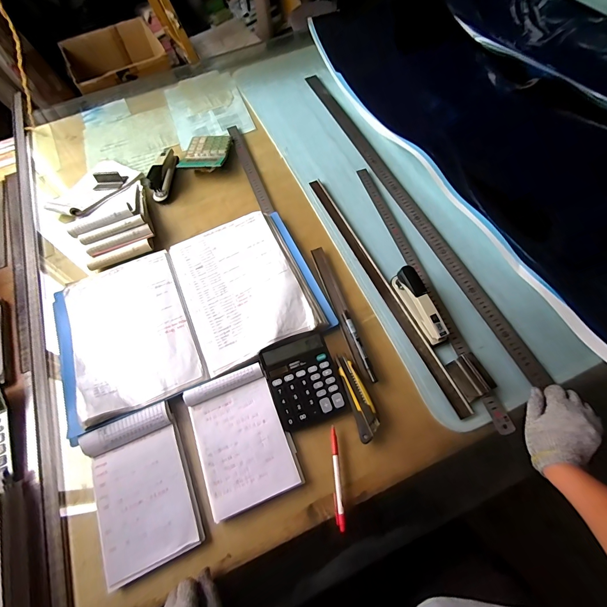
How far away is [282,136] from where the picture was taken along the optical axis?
0.87 meters

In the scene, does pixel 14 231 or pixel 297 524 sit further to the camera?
pixel 14 231

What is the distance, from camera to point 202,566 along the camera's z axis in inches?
18.58

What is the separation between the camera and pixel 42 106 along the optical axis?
1.52 metres

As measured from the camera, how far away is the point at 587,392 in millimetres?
1288

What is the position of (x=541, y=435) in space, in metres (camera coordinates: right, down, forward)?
(0.350, 0.195, 0.483)

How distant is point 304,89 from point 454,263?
0.69 meters

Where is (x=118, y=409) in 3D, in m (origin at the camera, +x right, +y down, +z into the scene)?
(-0.303, 0.173, 0.535)

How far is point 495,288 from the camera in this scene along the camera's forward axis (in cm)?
65.4

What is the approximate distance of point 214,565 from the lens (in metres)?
0.47

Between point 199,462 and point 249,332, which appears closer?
point 199,462

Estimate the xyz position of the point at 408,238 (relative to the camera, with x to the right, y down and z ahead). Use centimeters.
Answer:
(22.6, -13.9, 70.5)

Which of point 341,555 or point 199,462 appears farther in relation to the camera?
point 341,555

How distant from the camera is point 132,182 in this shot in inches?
31.38

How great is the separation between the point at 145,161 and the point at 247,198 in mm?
320

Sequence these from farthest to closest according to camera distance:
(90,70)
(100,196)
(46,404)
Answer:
(90,70) → (100,196) → (46,404)

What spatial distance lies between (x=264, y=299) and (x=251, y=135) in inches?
20.45

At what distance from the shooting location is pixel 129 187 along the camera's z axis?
78.7cm

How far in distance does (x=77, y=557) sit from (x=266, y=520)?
0.29 metres

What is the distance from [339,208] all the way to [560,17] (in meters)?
1.12

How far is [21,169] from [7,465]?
0.73m

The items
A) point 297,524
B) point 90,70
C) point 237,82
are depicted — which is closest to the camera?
point 297,524

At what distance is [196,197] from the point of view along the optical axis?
796mm
